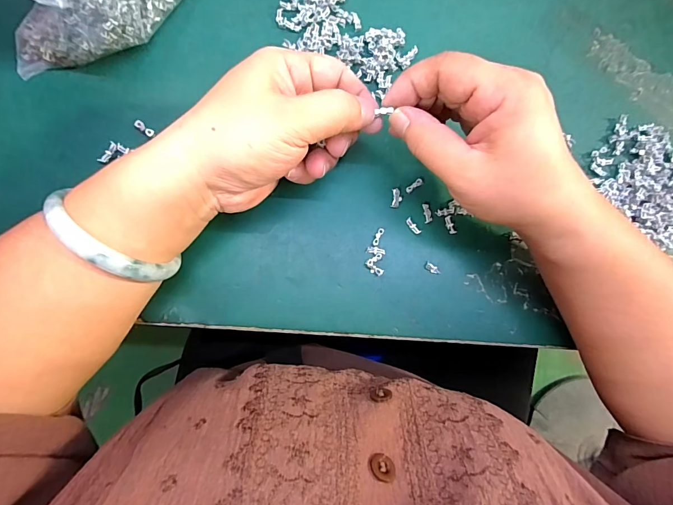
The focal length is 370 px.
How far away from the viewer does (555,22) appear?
0.281 metres

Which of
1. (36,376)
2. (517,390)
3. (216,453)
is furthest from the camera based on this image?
(517,390)

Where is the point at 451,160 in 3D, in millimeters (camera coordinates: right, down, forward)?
(58, -46, 186)

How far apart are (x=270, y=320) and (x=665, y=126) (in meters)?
0.328

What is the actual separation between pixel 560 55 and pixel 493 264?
0.565 feet

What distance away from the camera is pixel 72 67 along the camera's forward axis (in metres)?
0.248

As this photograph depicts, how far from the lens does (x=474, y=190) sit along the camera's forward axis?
0.613ft

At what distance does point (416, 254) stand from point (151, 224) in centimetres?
16.3

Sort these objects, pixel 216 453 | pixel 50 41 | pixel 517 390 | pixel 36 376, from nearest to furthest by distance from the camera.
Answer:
pixel 216 453, pixel 36 376, pixel 50 41, pixel 517 390

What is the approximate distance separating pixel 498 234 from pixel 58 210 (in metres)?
0.258

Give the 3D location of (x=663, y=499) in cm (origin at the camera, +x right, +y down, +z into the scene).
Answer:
(17.8, 13.4, 20.1)

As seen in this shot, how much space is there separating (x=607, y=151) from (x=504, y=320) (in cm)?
15.0

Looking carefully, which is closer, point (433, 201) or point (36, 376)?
point (36, 376)

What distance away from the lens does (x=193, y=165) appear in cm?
17.3

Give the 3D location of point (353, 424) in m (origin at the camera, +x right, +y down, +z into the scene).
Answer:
(0.008, 0.086, 0.187)

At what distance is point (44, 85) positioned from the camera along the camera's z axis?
247 millimetres

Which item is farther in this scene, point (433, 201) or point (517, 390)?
point (517, 390)

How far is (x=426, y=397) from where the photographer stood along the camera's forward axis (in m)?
0.219

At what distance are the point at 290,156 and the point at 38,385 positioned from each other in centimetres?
17.0

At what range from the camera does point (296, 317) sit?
0.244 m

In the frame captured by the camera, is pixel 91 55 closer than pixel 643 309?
No

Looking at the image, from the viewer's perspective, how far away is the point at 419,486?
17.4cm

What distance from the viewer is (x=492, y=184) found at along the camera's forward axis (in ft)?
0.592
